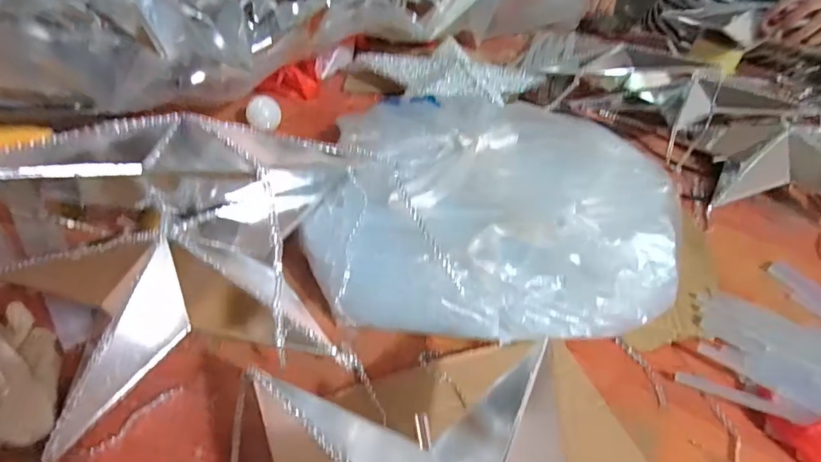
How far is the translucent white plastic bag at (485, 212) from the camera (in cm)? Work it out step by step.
Edge pixels: (299, 228), (677, 267)
Actual size ≈ 32.3 cm
Apparent size = √((677 - 299)² + (267 - 228)²) = 380 px
Focal length ≈ 480 px
Distance = focal length × actual size / apparent size = 480 × 32.3 / 380 = 40.8 cm
